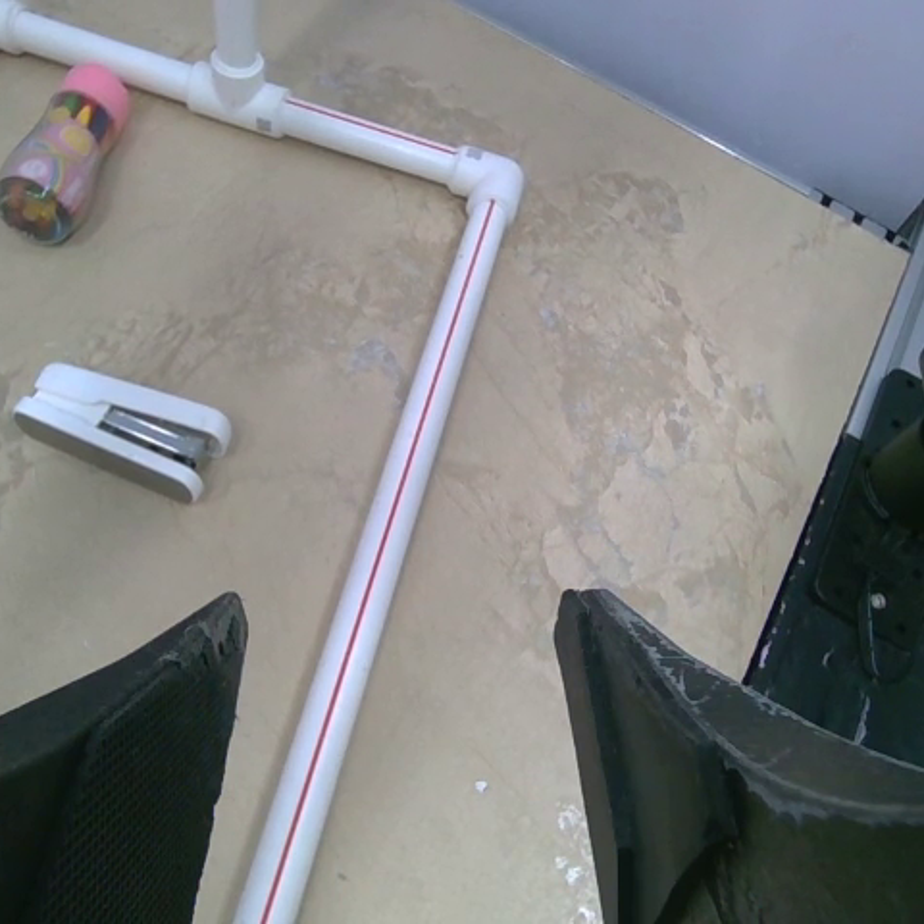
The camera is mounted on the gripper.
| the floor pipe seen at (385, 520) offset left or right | 3.3 centimetres to the left |
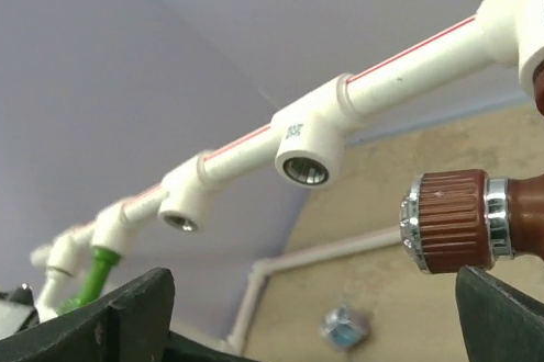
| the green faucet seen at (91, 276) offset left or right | 22.1 centimetres to the left |
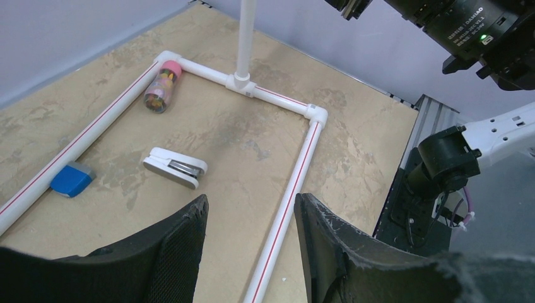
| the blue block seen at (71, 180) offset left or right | 30.9 centimetres to the left |
